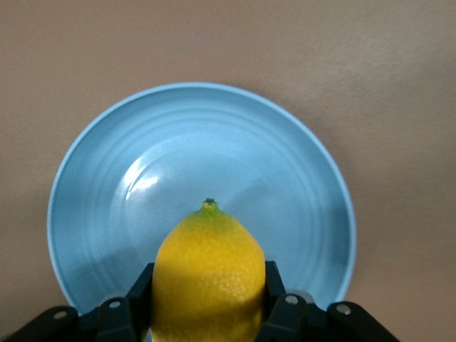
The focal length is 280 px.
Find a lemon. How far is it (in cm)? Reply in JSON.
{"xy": [209, 276], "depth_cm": 11.1}
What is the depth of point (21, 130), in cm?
20.2
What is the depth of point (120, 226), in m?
0.196
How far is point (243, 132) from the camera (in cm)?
17.6
